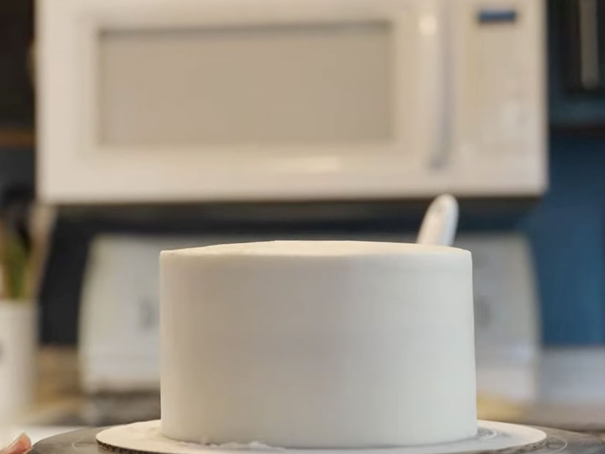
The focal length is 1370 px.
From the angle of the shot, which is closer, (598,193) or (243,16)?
(243,16)

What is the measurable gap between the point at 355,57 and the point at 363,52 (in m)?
0.02

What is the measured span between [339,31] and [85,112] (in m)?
0.45

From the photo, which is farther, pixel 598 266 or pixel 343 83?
pixel 598 266

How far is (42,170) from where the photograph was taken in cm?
230

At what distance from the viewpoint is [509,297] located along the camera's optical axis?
259cm

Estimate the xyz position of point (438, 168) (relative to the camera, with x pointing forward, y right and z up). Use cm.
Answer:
(229, 22, 10)

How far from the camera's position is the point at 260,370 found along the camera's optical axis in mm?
659

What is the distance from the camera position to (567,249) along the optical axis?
8.98 ft

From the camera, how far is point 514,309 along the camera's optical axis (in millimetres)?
2580

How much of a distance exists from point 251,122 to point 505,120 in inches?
16.4

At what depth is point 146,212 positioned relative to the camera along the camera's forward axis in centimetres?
238

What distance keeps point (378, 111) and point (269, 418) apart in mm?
1689

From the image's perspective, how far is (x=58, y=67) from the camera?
230 cm

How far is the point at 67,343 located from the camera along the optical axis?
9.01ft

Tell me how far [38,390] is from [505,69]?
1.09 meters

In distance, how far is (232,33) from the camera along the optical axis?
7.55ft

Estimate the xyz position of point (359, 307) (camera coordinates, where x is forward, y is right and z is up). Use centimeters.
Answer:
(66, 3, -4)

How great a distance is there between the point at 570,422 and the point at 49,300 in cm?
106

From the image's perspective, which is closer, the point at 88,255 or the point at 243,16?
the point at 243,16

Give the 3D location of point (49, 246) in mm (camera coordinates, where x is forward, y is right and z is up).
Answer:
(2737, -509, -40)
